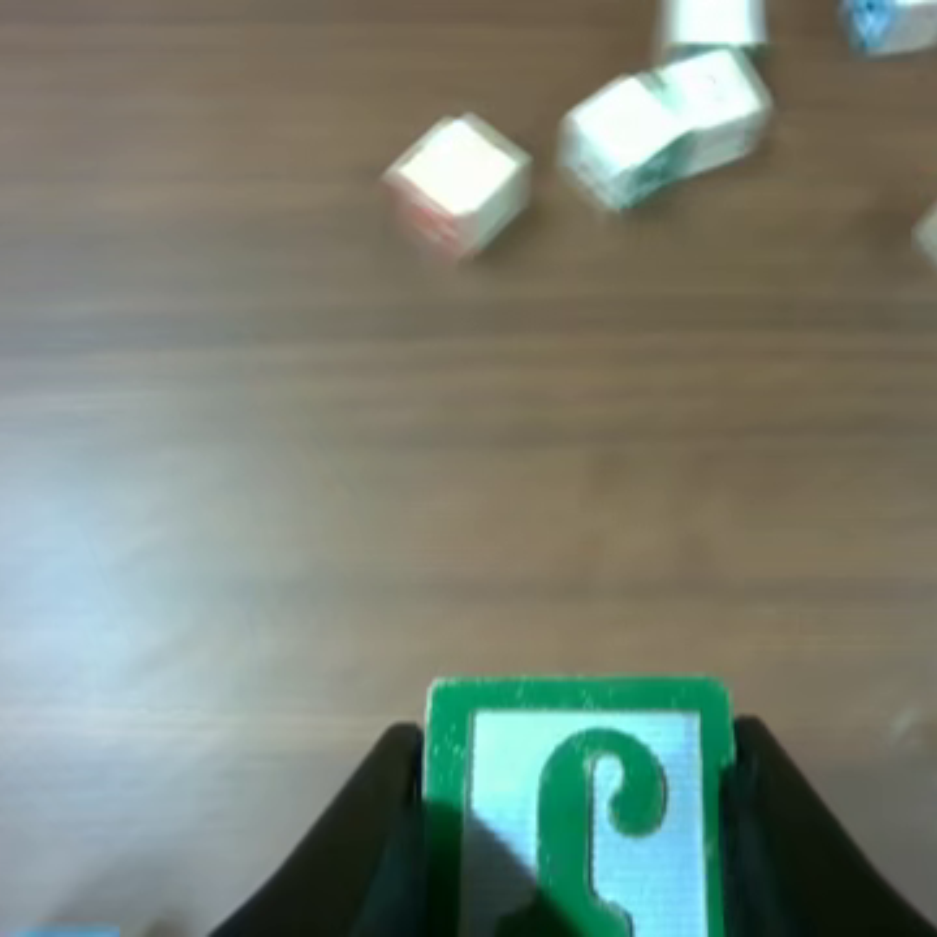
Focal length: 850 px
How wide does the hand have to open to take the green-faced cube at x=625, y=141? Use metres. 0.046 m
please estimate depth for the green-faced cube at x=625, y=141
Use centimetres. 29.8 cm
